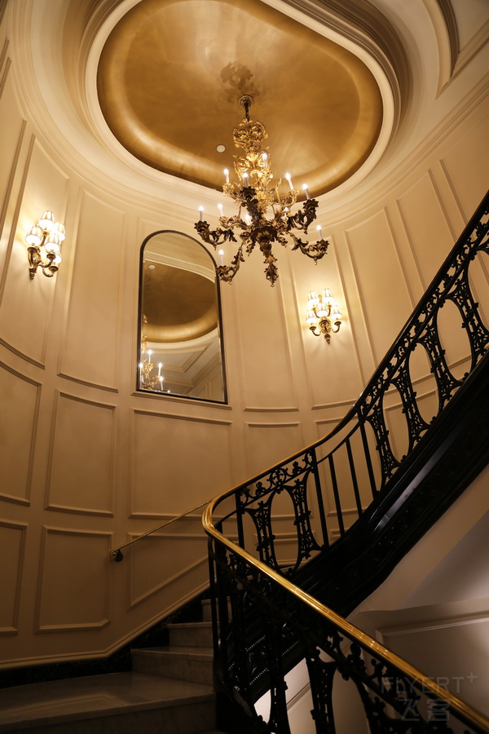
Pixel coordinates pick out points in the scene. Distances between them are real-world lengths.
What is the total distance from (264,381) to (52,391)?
8.94 feet

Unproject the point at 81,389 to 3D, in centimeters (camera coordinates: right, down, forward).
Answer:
(-171, 23, 508)

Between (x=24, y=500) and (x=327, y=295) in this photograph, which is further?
(x=327, y=295)

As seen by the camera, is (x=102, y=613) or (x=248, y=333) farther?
(x=248, y=333)

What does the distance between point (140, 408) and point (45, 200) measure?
8.46ft

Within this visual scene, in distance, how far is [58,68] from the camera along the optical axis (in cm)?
533

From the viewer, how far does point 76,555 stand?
438 centimetres

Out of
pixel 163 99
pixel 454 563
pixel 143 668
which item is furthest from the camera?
pixel 163 99

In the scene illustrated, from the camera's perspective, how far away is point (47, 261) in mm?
5027

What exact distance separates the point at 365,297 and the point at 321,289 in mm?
668

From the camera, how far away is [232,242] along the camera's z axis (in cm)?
718

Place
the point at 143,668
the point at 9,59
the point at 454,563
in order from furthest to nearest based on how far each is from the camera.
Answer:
the point at 9,59, the point at 143,668, the point at 454,563

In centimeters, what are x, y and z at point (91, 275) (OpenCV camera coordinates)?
(-183, -110, 580)

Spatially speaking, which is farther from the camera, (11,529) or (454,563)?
(11,529)

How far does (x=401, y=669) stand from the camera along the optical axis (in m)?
1.66

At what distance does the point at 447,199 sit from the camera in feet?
19.9

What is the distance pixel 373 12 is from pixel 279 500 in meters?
5.64

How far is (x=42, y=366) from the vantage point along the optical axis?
477 centimetres

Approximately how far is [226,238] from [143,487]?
2740 mm

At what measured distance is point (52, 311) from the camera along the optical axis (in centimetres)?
512

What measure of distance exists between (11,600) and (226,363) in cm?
355

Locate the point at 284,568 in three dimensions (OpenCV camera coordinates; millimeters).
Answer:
(418, 2133, 5133)

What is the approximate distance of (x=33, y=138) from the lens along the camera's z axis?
5.41 m
